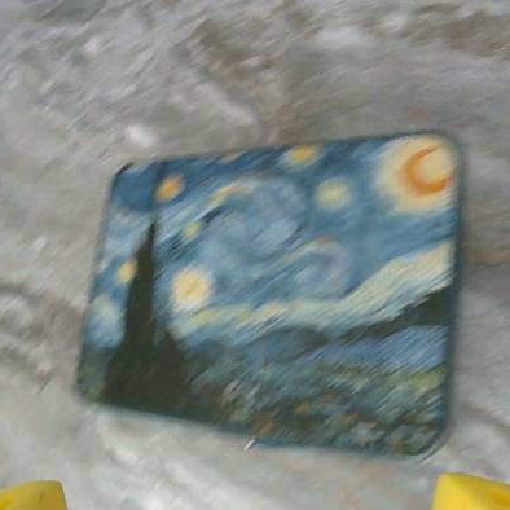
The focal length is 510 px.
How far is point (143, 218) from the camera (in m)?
0.255
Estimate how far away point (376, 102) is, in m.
0.296
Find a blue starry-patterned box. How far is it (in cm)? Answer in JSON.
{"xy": [272, 304], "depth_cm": 21.4}
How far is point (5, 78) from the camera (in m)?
0.461
